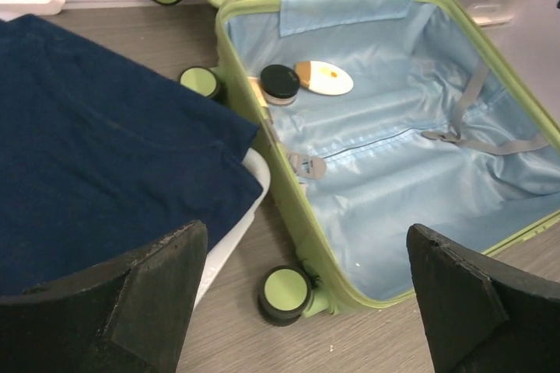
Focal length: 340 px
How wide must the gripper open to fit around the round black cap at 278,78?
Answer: 6.1 centimetres
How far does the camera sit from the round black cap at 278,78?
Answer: 50.7 centimetres
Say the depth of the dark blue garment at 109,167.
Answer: 29.4 centimetres
